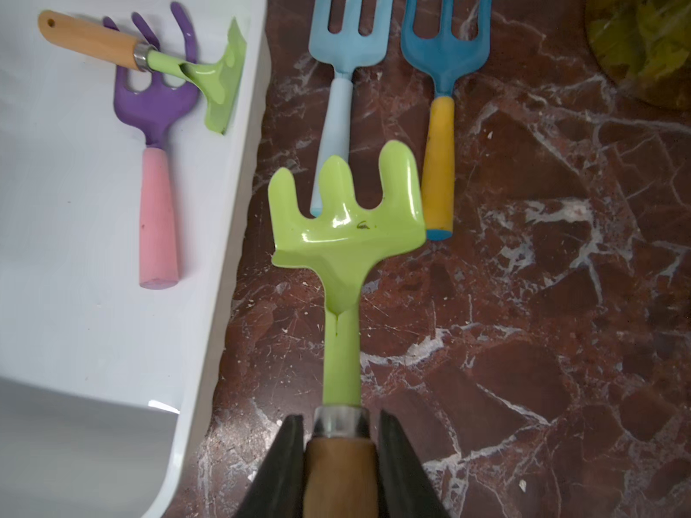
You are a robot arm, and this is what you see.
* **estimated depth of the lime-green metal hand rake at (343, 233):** 132 mm.
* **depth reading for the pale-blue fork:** 227 mm.
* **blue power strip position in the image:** Blue power strip not visible.
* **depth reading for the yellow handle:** 220 mm.
